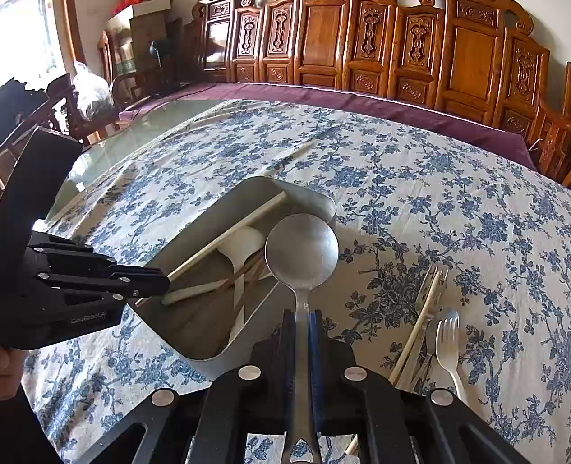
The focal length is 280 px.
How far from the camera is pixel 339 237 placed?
319 mm

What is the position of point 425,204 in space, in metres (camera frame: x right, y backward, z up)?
(0.194, -0.352, 0.041)

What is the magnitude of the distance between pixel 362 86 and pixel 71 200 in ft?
3.95

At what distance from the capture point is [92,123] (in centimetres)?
137.0

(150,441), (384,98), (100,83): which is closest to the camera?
(150,441)

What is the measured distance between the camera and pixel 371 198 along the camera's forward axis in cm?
36.7

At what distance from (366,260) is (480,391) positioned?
0.597 feet

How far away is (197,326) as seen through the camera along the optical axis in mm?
246

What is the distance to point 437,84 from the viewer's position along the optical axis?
0.93 meters

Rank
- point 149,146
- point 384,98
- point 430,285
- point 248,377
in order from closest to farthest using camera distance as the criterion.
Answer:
point 248,377 → point 430,285 → point 149,146 → point 384,98

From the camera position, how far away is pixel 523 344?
0.616 ft

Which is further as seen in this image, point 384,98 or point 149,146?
point 384,98

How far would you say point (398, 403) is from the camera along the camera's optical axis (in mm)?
61

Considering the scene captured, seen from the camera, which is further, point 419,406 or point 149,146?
point 149,146

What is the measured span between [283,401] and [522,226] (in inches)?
17.21

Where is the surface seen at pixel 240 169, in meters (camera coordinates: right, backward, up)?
(-0.076, -0.450, 0.104)

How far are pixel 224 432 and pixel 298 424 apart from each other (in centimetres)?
2.8

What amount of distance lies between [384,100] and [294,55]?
1.797 feet

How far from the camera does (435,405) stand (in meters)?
0.06

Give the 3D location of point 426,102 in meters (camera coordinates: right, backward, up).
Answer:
(0.596, -0.998, 0.573)

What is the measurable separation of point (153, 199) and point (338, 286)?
12.75 inches

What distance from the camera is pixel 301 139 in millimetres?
516

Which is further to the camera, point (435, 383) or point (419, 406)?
point (435, 383)
